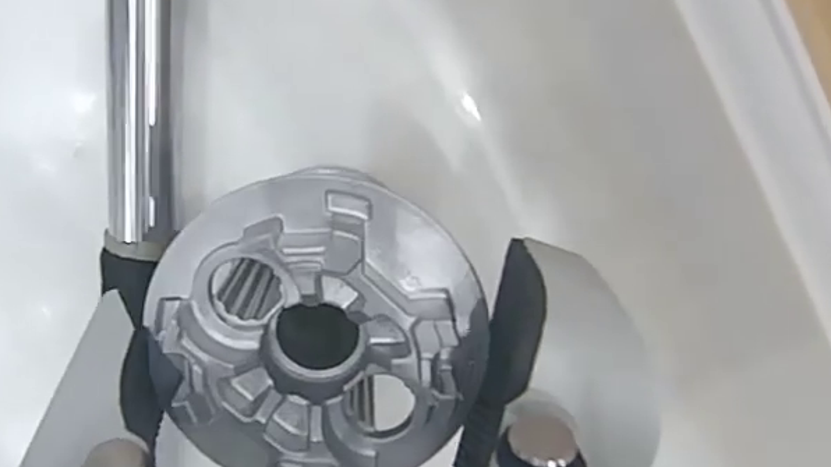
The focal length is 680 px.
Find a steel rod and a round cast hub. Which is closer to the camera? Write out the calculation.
Steel rod: pixel (145, 14), depth ~ 14.4 cm
Round cast hub: pixel (310, 365), depth ~ 11.0 cm
Depths: 11.0 < 14.4
Answer: round cast hub
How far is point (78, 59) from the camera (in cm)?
15.8
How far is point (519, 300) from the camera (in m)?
0.107
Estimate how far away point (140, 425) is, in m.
0.101
